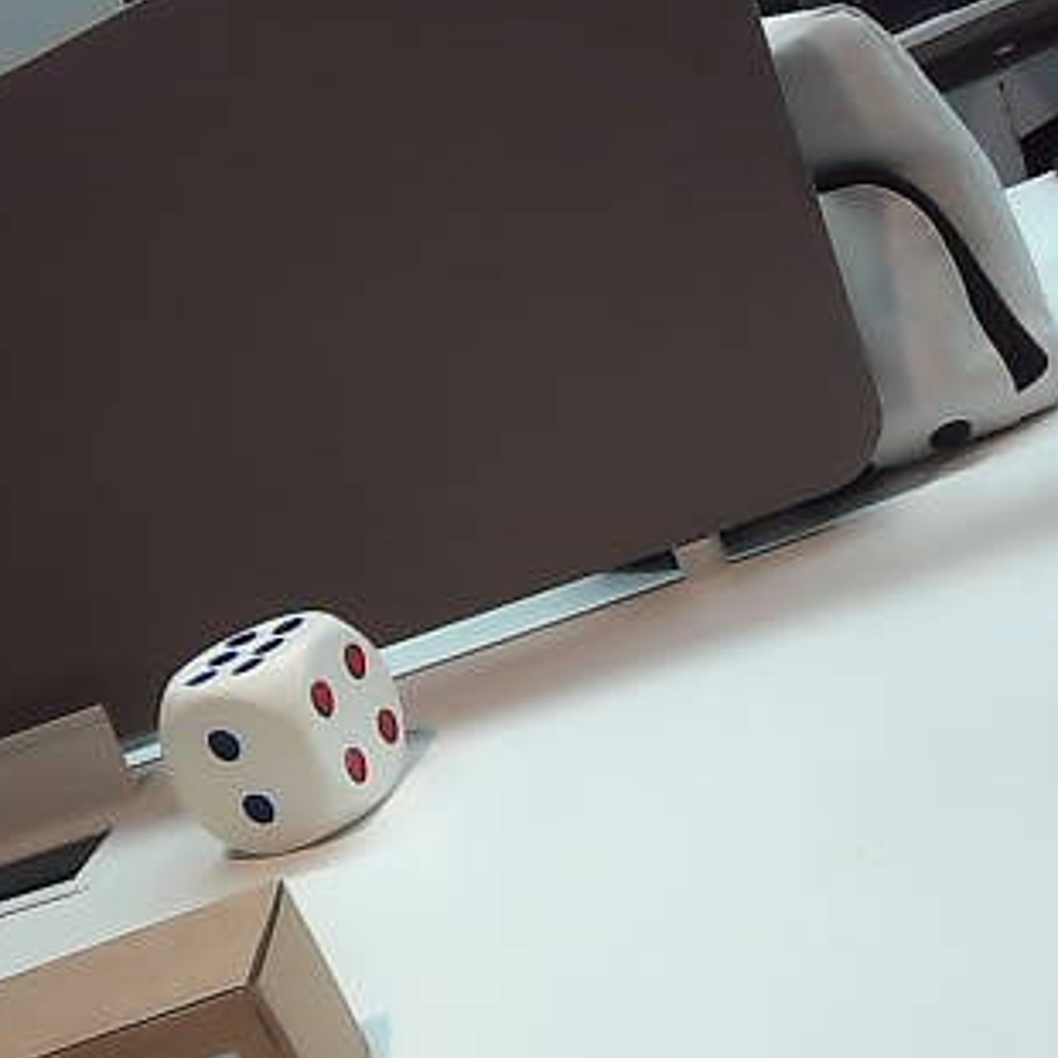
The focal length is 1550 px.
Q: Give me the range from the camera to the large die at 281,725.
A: 0.644m
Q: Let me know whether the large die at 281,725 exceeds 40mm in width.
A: yes
